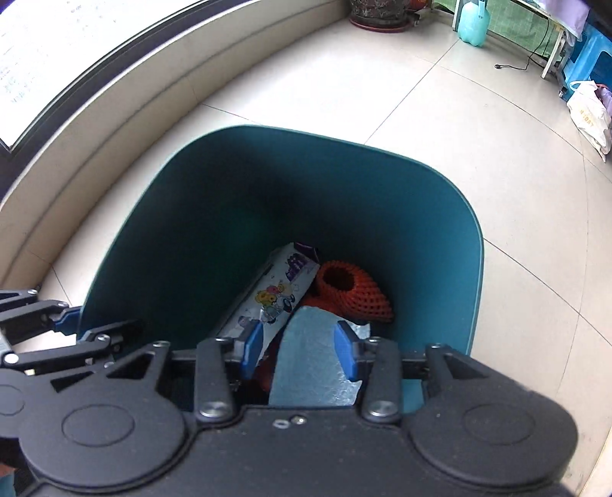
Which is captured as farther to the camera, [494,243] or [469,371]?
[494,243]

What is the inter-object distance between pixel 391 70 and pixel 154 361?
2.778 feet

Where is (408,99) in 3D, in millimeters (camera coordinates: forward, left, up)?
(576, -264, 386)

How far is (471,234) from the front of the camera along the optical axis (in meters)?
0.157

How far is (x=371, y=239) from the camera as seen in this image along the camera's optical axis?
262mm

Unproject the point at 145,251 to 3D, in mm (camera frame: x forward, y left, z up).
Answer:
(227, 140, 5)

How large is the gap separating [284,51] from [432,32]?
2.122ft

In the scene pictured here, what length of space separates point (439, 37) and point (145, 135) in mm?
1103

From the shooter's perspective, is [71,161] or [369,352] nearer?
[369,352]

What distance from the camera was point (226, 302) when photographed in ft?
1.151

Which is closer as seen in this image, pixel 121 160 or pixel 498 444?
pixel 498 444

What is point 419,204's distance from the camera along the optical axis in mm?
189

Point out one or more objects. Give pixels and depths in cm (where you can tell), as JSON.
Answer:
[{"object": "silver bubble pouch", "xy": [310, 359]}, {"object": "teal bottle", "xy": [472, 23]}, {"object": "plant pot", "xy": [378, 15]}, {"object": "teal bin", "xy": [172, 229], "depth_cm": 24.9}, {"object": "white printed packet", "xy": [275, 294]}, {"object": "cable", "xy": [513, 66]}]

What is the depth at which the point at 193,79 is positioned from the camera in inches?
23.42

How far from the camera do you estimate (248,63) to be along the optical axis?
692 mm

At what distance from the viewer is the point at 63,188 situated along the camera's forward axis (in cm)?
46.7

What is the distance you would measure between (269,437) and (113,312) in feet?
0.722

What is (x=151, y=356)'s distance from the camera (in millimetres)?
80
